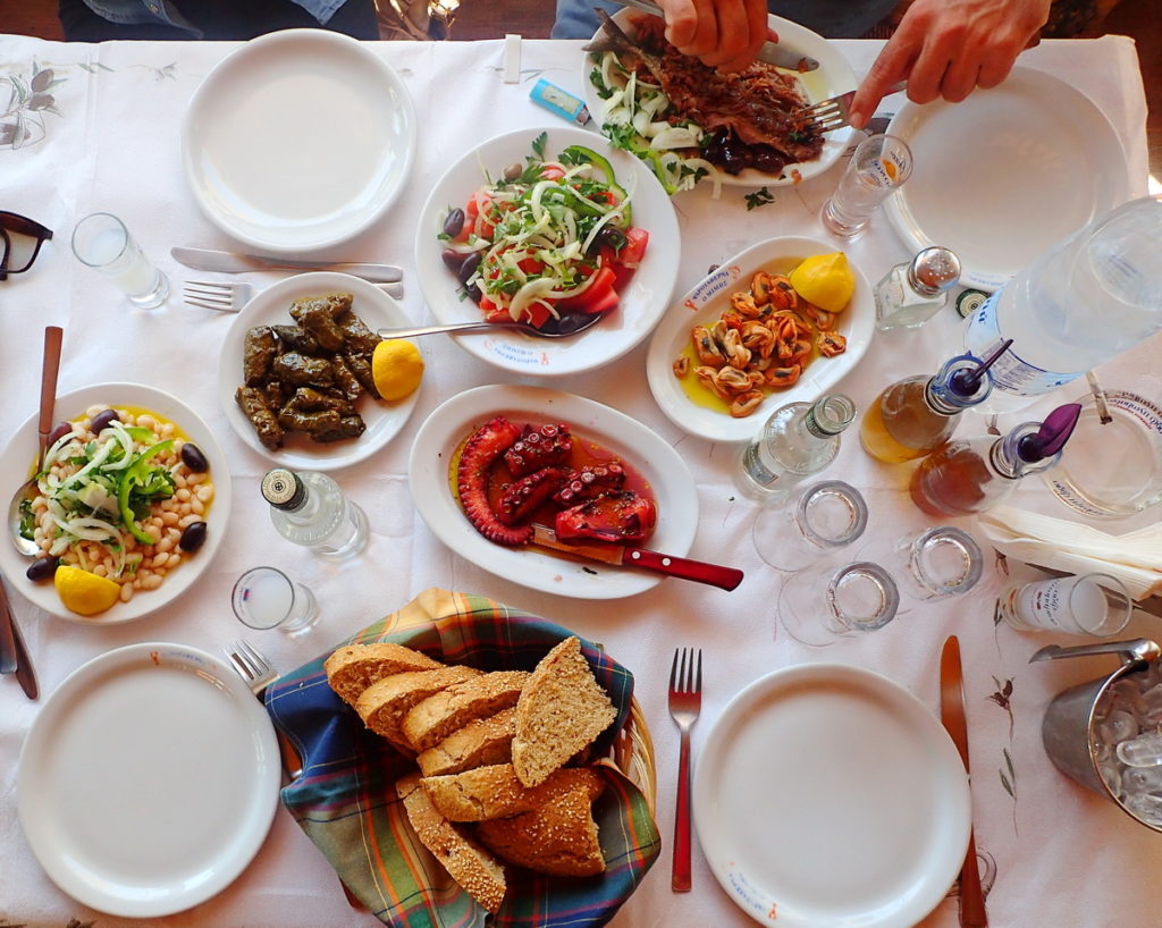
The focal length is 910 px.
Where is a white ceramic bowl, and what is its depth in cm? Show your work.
Position in the image: (601, 334)
Edges: (421, 225), (672, 292)
Span in the image = √((672 − 421)² + (292 − 225)²) = 260 px
True span ≈ 21.9 cm
Distance = focal length × true span / span in the image = 910 × 21.9 / 260 = 76.7 cm
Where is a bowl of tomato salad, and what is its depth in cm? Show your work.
Position in the image: (548, 249)
Edges: (419, 235), (676, 264)
Span in the image = √((676 − 419)² + (264 − 235)²) = 259 px
True span ≈ 21.9 cm
Distance = focal length × true span / span in the image = 910 × 21.9 / 259 = 76.9 cm
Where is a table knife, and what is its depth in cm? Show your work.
Position in the image: (281, 263)
Edges: (170, 252), (402, 273)
Span in the image = √((402 − 170)² + (273 − 252)²) = 233 px
True span ≈ 20.2 cm
Distance = focal length × true span / span in the image = 910 × 20.2 / 233 = 78.9 cm
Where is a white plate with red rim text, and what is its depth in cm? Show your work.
Position in the image: (582, 428)
Edges: (413, 450), (696, 525)
Span in the image = √((696 − 413)² + (525 − 450)²) = 293 px
True span ≈ 23.8 cm
Distance = focal length × true span / span in the image = 910 × 23.8 / 293 = 73.9 cm
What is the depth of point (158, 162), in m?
0.81
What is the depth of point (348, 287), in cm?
76.4
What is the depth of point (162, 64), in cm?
82.1
